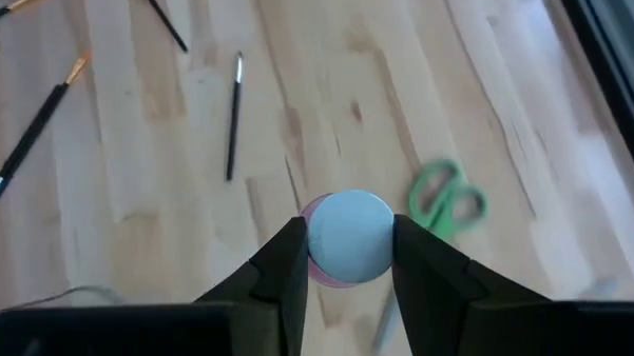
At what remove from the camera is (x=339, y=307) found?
0.319 meters

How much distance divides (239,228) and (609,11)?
47.0 centimetres

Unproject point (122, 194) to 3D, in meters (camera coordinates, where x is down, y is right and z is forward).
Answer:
(0.016, -0.189, 0.336)

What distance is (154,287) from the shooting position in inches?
12.55

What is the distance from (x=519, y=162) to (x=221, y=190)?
30.8 centimetres

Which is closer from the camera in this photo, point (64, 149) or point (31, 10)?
point (64, 149)

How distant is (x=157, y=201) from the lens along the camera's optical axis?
13.22 inches

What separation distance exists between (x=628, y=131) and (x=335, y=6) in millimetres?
344

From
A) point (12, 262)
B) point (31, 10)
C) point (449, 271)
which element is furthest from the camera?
point (31, 10)

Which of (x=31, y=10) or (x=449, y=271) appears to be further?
(x=31, y=10)

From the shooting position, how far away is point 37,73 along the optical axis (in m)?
0.361

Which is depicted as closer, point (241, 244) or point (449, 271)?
point (449, 271)

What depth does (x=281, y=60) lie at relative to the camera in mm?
372

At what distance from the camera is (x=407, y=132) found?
1.175 feet

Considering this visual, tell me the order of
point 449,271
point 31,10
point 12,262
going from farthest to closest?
point 31,10
point 12,262
point 449,271

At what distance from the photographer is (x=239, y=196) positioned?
0.339 metres

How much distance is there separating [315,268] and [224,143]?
0.272 m

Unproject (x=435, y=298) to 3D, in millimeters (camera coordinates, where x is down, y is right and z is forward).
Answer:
(25, 24, 70)

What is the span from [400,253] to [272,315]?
0.140 feet

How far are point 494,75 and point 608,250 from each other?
213mm

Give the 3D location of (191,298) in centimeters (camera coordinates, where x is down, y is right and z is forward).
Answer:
(11.2, -11.6, 31.8)

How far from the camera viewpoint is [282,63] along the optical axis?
0.371 metres

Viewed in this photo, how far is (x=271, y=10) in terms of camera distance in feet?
1.263
